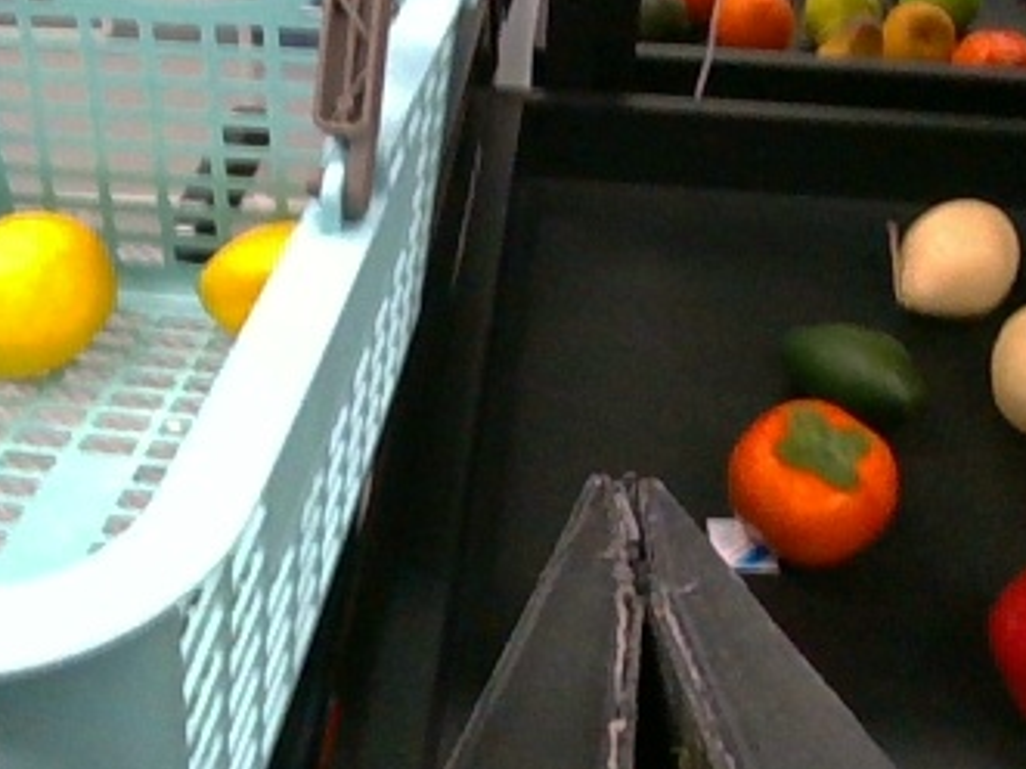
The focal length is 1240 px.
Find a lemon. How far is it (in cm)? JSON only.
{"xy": [23, 293], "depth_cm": 49.2}
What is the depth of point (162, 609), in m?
0.174
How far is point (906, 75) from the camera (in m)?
1.020
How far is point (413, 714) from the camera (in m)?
0.461
